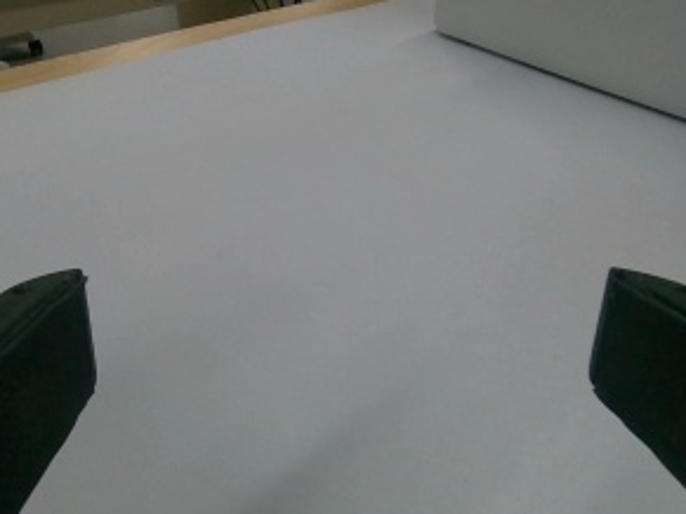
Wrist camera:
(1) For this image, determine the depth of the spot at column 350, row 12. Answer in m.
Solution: about 0.495 m
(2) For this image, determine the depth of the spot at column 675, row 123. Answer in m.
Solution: about 0.358 m
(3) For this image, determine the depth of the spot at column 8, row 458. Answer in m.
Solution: about 0.062 m
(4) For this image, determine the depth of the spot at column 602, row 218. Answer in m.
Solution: about 0.274 m
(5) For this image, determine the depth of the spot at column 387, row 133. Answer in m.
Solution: about 0.324 m
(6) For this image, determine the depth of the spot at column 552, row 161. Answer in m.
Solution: about 0.312 m
